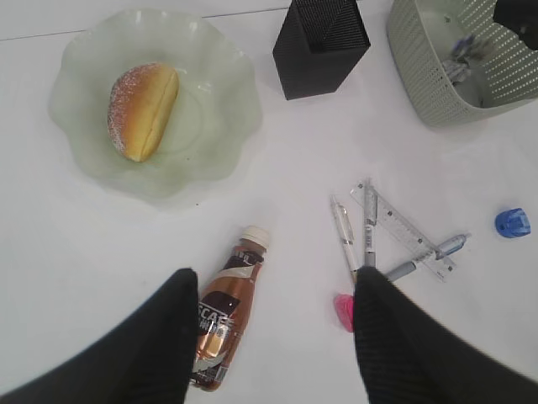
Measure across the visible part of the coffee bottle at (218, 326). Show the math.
Real span ≈ 15.7 cm
Endpoints: (202, 388), (245, 230)
Span in pixels = √((245 - 202)² + (388 - 230)²) = 164 px
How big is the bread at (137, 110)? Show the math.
Real span ≈ 10.5 cm
Endpoints: (122, 154), (155, 63)
Span in pixels = √((155 - 122)² + (154 - 63)²) = 97 px
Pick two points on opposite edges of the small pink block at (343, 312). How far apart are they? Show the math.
Real span ≈ 3.5 cm
Endpoints: (343, 295), (343, 325)
Span in pixels = 325 - 295 = 30 px
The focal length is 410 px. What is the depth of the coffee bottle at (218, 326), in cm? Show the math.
Depth = focal length · real span / span in pixels = 410 · 15.7 / 164 = 39.2 cm
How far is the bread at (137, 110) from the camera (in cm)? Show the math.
Depth = focal length · real span / span in pixels = 410 · 10.5 / 97 = 44.4 cm
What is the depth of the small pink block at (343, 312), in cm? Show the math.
Depth = focal length · real span / span in pixels = 410 · 3.5 / 30 = 47.8 cm
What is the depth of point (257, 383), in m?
0.447
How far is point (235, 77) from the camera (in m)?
0.489
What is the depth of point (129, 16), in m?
0.459
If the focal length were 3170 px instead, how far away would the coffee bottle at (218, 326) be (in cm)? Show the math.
Depth = focal length · real span / span in pixels = 3170 · 15.7 / 164 = 303.5 cm
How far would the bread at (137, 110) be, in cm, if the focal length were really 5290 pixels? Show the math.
Depth = focal length · real span / span in pixels = 5290 · 10.5 / 97 = 572.6 cm
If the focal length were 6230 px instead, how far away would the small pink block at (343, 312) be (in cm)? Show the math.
Depth = focal length · real span / span in pixels = 6230 · 3.5 / 30 = 726.8 cm
